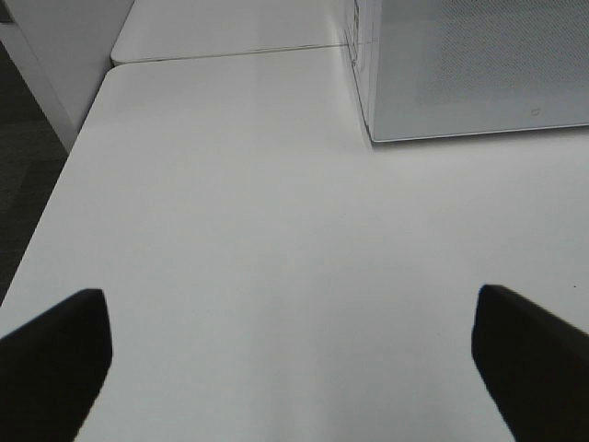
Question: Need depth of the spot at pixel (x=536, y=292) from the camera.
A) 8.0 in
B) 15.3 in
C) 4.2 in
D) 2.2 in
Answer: B) 15.3 in

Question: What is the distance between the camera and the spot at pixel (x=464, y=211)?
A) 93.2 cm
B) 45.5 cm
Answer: B) 45.5 cm

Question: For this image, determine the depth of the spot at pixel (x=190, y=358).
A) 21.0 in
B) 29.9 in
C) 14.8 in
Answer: C) 14.8 in

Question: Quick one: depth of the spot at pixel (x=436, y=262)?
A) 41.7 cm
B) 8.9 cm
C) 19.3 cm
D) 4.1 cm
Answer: A) 41.7 cm

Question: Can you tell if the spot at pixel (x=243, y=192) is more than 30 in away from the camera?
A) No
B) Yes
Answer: A) No

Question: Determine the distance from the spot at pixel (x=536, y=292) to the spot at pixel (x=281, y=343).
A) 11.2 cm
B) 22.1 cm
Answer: B) 22.1 cm

